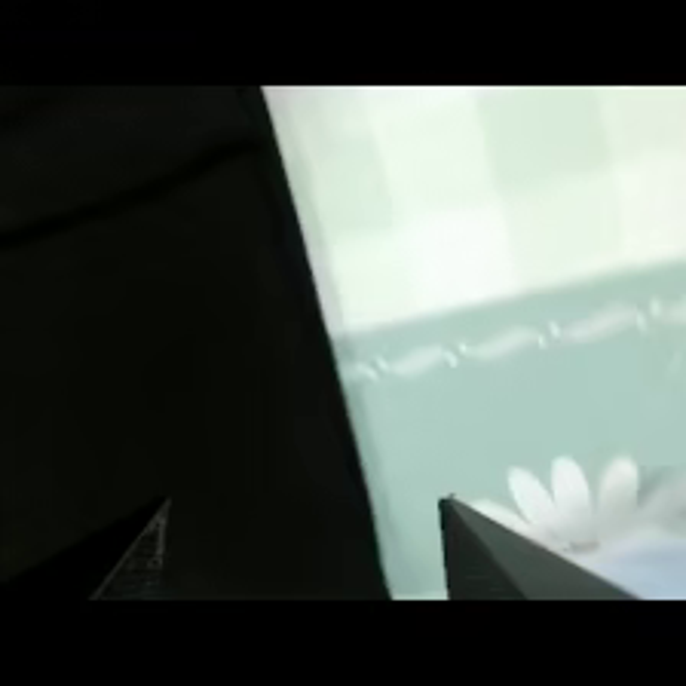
Compared with the spot at pixel x=552, y=114, the spot at pixel x=56, y=280 is farther from the lens by 5cm.
The spot at pixel x=525, y=387 is at a depth of 29cm.
The camera is separated from the spot at pixel x=460, y=222 by 29cm.
The spot at pixel x=369, y=142 appears at a camera distance of 29cm.
The scene depth at the spot at pixel x=35, y=258 is 31cm.
